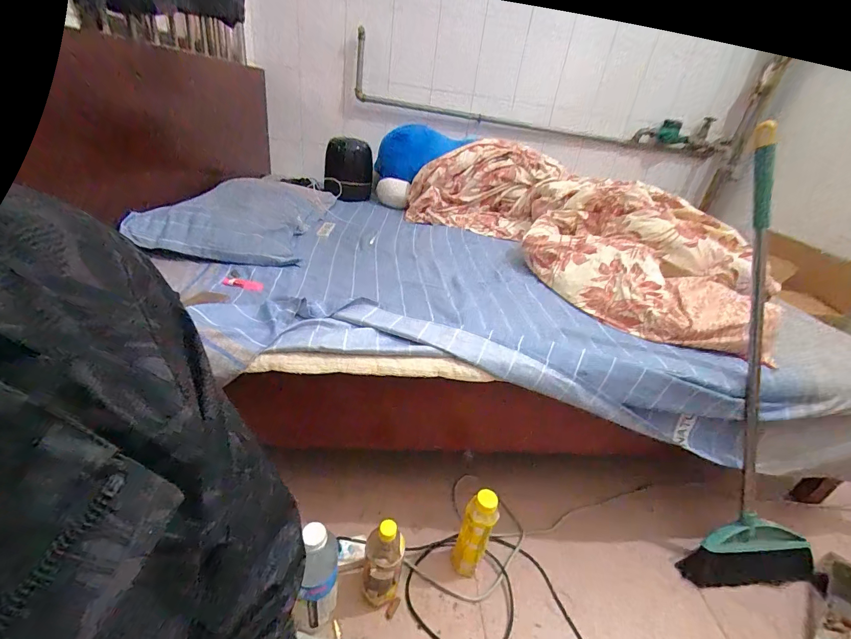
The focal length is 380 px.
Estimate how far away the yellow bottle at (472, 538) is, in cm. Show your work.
Edges: (490, 489), (457, 573)
True size: about 18.4 cm
Size in pixels = sqrt((490 - 457)^2 + (573 - 489)^2) = 90 px
Distance from the camera = focal length * true size / size in pixels = 380 * 18.4 / 90 = 77.7 cm
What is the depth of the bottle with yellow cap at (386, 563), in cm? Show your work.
Edges: (388, 517), (378, 608)
True size: about 17.0 cm
Size in pixels = sqrt((388 - 378)^2 + (608 - 517)^2) = 92 px
Distance from the camera = focal length * true size / size in pixels = 380 * 17.0 / 92 = 70.2 cm
